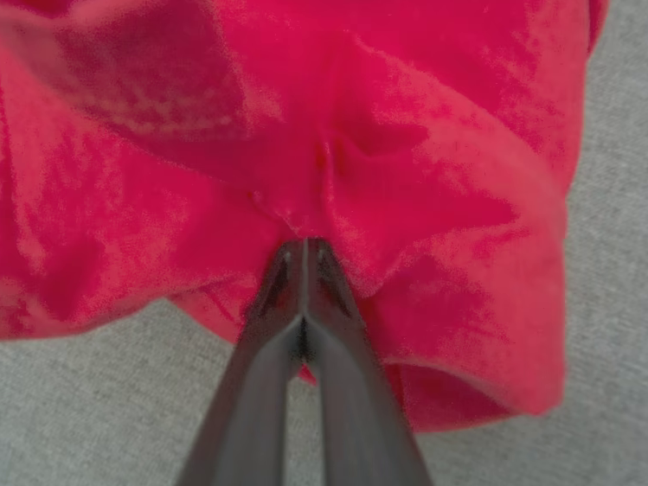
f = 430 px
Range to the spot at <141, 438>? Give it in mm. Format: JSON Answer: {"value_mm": 129}
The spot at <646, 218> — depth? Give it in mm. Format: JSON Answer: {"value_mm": 123}
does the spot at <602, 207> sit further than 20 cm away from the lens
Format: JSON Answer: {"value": false}
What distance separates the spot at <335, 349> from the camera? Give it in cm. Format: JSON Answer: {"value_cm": 7}
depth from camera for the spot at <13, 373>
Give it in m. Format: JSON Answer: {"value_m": 0.13}
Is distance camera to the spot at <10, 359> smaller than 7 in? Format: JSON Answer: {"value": true}
